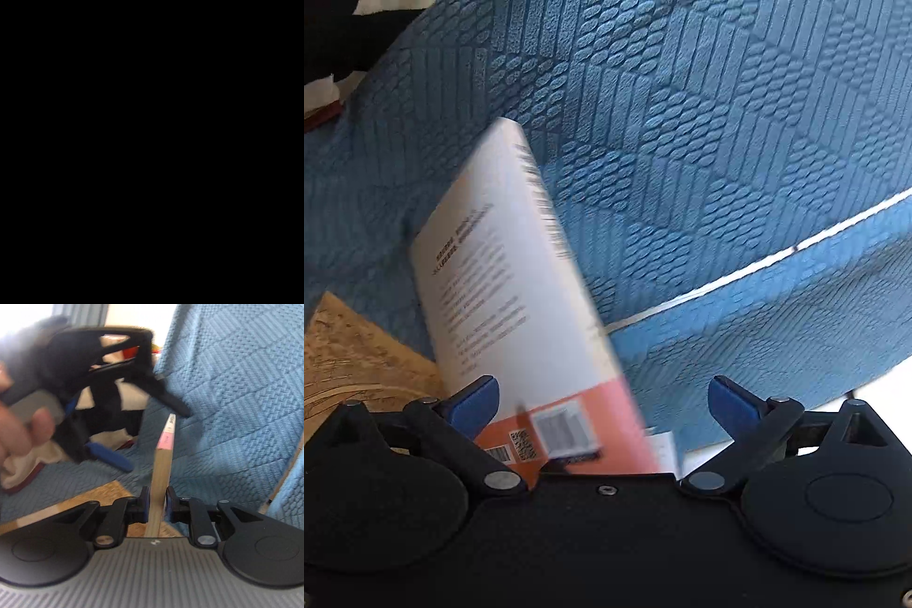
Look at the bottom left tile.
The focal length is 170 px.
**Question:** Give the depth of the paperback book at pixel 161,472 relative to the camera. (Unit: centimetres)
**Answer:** It's about 11.5 cm away.

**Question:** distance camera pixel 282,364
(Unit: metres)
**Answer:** It's 0.201 m away.

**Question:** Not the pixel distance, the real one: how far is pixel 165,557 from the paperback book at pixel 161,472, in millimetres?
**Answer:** Somewhere around 69 mm.

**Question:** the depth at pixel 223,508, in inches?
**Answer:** That's 3.2 in.

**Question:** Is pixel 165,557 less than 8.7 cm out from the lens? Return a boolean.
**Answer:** True

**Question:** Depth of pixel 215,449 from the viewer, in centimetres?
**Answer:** Somewhere near 33.5 cm.

